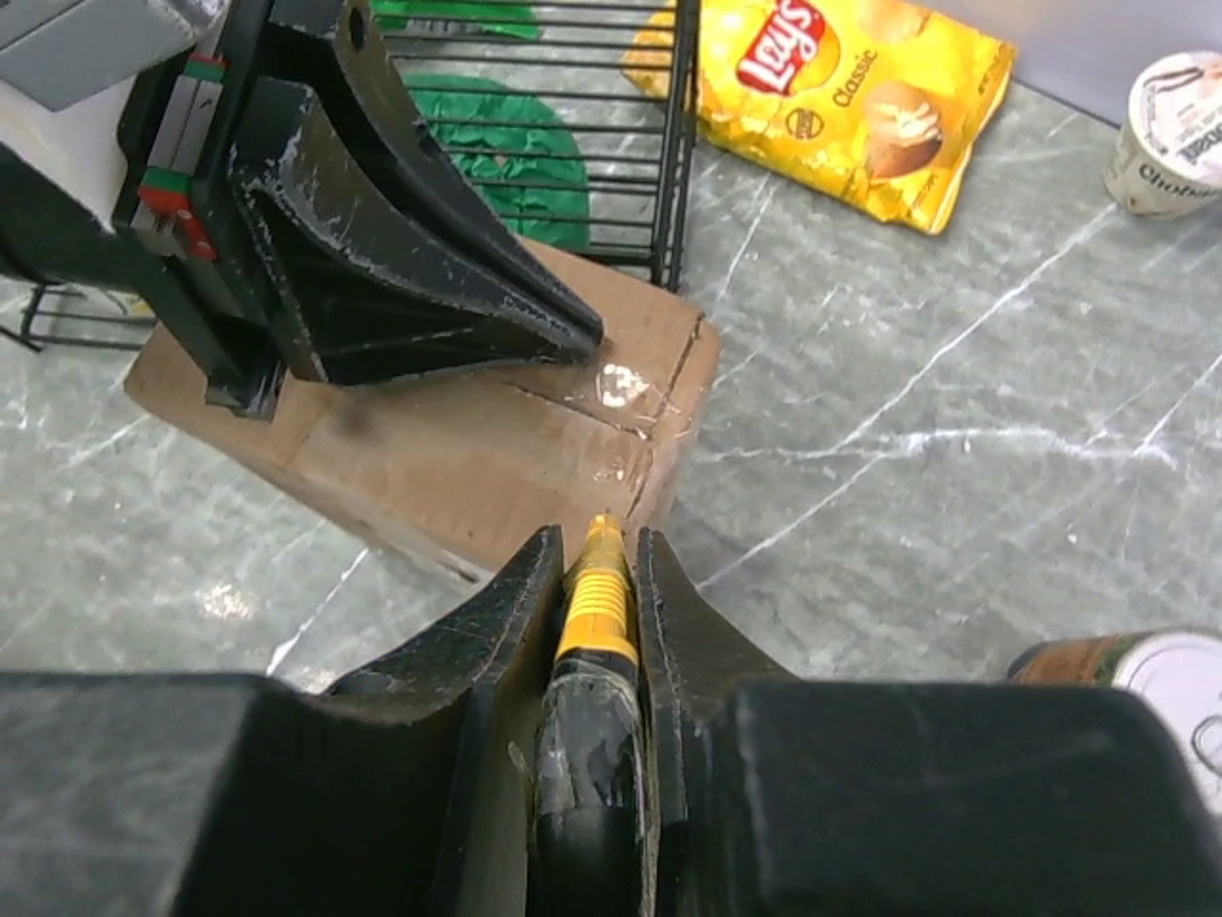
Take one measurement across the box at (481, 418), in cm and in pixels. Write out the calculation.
Physical size ≈ 15.2 cm
Opposite edges: (253, 470), (716, 365)
Size in pixels = √((716 - 253)² + (470 - 365)²) = 475 px
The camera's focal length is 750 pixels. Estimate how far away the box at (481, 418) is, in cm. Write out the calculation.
Depth = focal length · physical size / size in pixels = 750 · 15.2 / 475 = 24.0 cm
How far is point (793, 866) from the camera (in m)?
0.029
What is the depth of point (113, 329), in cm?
49.8
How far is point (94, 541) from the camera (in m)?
0.458
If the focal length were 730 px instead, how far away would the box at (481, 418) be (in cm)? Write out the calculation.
Depth = focal length · physical size / size in pixels = 730 · 15.2 / 475 = 23.4 cm
